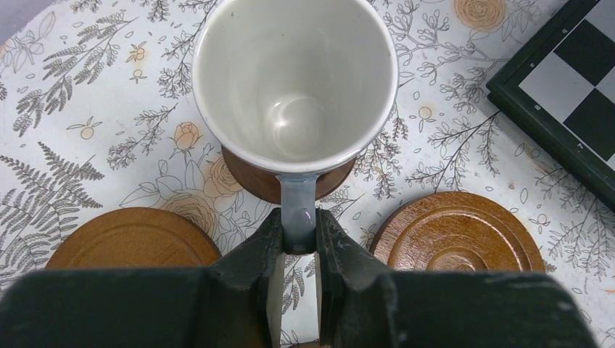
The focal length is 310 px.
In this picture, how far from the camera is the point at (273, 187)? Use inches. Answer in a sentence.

The distance from the camera to the point at (273, 187) is 8 inches.

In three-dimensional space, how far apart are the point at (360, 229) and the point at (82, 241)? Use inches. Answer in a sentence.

Measured point to point, the point at (360, 229) and the point at (82, 241) are 7 inches apart.

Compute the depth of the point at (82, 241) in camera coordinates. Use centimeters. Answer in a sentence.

Along the camera's viewing axis, the point at (82, 241) is 18 centimeters out.

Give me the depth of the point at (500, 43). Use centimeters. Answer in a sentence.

The camera is separated from the point at (500, 43) by 23 centimeters.

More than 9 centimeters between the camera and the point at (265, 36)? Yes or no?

Yes

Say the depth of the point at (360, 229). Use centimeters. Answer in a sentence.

In camera coordinates, the point at (360, 229) has a depth of 20 centimeters.

